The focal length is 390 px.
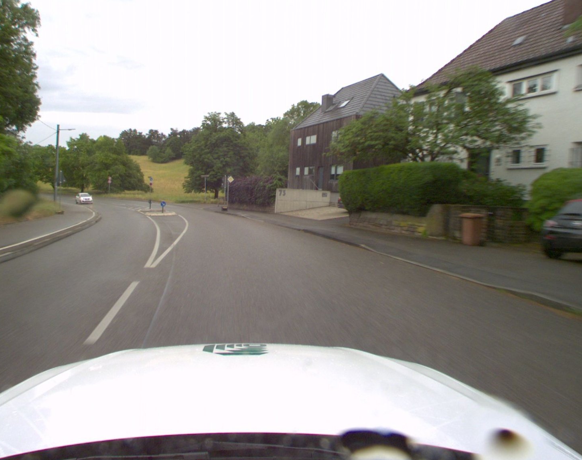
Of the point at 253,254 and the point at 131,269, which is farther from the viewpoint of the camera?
the point at 253,254

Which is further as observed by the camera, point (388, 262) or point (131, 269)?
point (388, 262)

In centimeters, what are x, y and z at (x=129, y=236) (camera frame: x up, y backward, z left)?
(-25, -1477, 650)

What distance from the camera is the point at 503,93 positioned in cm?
1560

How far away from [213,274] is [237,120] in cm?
5217

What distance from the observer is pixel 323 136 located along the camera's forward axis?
3423cm

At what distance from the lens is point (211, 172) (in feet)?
174

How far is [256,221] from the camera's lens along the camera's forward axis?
23182mm

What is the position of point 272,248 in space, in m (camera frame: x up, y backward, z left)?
(-0.53, -11.85, 0.64)

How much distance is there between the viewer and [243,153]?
181 ft

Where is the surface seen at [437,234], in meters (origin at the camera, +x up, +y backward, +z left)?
(-0.07, -13.64, -4.59)

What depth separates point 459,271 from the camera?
27.1 ft

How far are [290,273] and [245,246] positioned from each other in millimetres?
4416

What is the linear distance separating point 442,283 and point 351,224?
12.2 m

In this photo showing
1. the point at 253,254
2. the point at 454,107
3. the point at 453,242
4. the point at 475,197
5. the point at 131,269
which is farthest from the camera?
the point at 454,107

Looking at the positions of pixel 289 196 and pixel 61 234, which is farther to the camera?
pixel 289 196

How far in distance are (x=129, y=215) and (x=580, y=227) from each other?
27.3 m

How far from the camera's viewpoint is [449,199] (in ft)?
45.1

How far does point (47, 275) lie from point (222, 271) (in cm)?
345

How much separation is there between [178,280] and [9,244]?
6.57m

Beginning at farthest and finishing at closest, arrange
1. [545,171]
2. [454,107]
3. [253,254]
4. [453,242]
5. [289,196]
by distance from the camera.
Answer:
1. [289,196]
2. [454,107]
3. [545,171]
4. [453,242]
5. [253,254]

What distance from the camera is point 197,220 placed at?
23.7 meters

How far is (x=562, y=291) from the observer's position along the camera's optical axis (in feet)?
21.4
